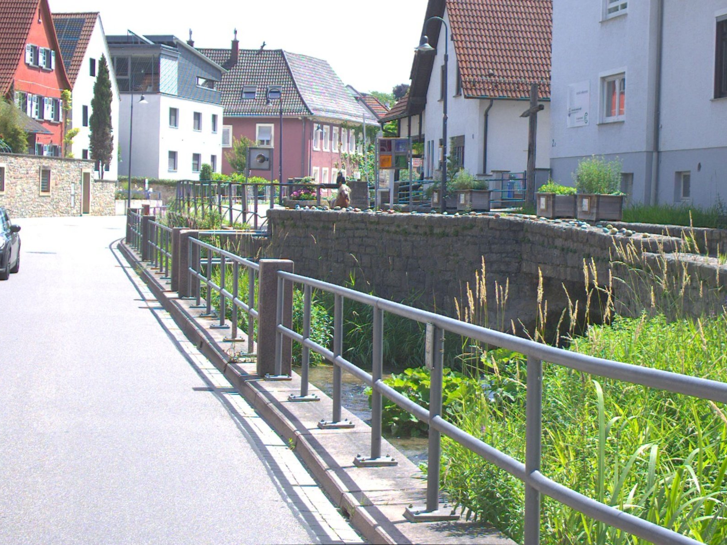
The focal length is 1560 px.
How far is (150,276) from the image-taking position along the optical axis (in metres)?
33.4

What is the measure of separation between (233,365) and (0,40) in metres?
64.8

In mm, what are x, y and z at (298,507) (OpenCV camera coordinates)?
(-351, 1273, 8470)

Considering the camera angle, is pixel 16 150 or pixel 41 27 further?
pixel 41 27

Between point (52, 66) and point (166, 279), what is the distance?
51.8 metres

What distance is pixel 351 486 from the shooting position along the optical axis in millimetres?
8872

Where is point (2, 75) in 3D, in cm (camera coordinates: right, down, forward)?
(-1773, -960, 7651)

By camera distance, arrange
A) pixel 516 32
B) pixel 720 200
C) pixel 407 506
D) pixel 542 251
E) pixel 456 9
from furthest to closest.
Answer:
pixel 456 9 → pixel 516 32 → pixel 720 200 → pixel 542 251 → pixel 407 506

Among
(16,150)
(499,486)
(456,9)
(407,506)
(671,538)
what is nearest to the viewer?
(671,538)

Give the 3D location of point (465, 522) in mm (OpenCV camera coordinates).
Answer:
(505, 1229, 7681)

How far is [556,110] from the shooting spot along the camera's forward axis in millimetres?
52254

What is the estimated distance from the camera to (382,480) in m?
9.09

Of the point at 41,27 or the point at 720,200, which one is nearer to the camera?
the point at 720,200

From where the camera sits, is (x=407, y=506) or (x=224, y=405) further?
(x=224, y=405)

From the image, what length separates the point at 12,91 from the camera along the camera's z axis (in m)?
75.7

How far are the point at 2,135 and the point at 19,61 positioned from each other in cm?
932

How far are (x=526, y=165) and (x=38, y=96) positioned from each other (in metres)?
29.0

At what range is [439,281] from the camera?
22.5m

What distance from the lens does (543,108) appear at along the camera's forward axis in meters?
45.4

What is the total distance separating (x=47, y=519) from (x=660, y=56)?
31.5 meters

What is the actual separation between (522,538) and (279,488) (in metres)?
2.32

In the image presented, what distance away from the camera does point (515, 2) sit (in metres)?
54.6

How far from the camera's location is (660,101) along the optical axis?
37576 millimetres
